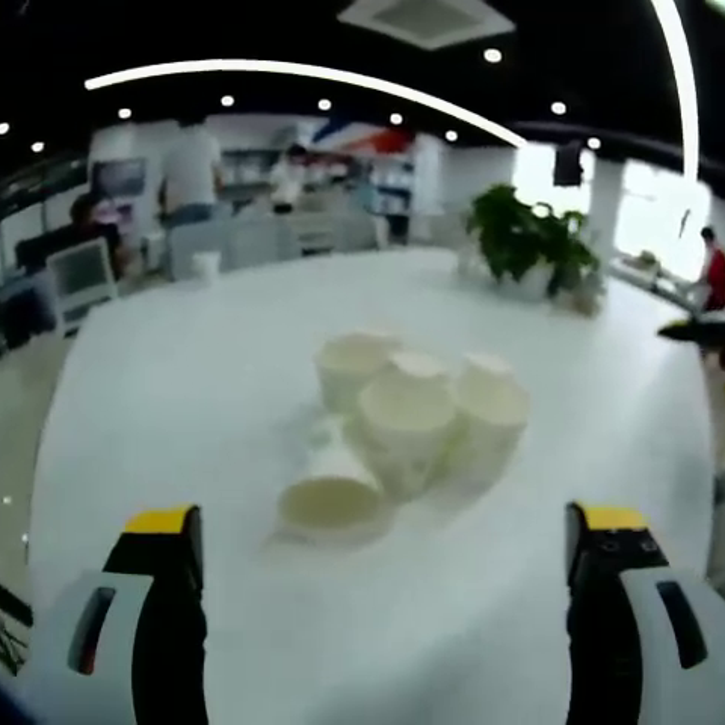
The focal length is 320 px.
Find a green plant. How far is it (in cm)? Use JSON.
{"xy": [521, 234], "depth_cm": 67.6}
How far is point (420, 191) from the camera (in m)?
5.42
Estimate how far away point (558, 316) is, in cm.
70.3
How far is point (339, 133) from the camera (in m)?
4.22
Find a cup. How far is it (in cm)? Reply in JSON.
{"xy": [351, 358], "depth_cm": 29.5}
